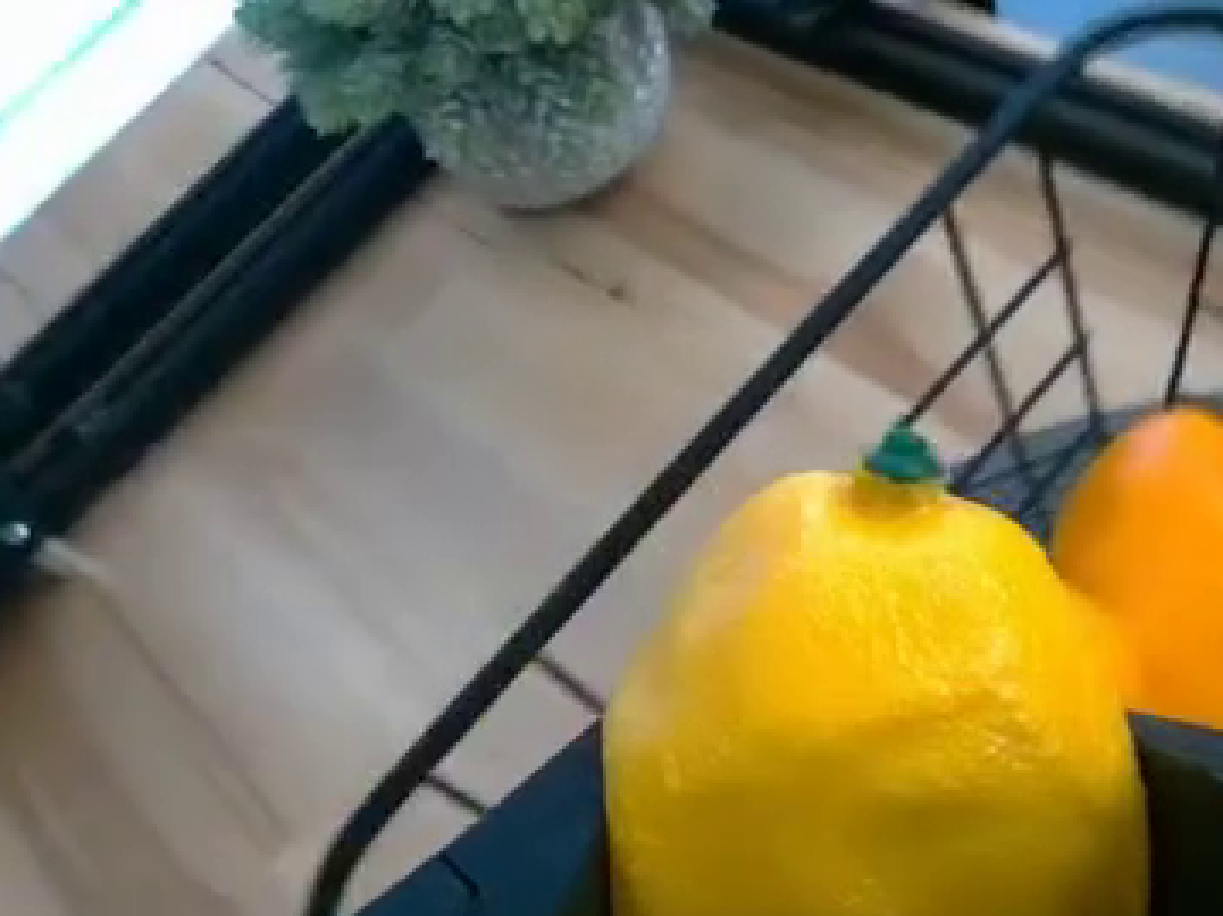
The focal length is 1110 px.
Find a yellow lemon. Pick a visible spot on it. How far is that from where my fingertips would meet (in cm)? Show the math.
Where the fingertips would meet: at (846, 756), depth: about 10.9 cm
Yellow lemon: at (873, 771), depth: about 6.8 cm
Forward = object depth - fingertip depth = 6.8 - 10.9 = -4.1 cm
Right of the fingertips: about -0.2 cm
Down from the fingertips: about -0.6 cm
Straight-line distance = sqrt(forward^2 + right^2 + down^2) = sqrt((-4.1)^2 + (-0.2)^2 + (-0.6)^2) = 4.1 cm
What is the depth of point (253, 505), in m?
0.387
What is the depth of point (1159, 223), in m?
0.335
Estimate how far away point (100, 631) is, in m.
0.382
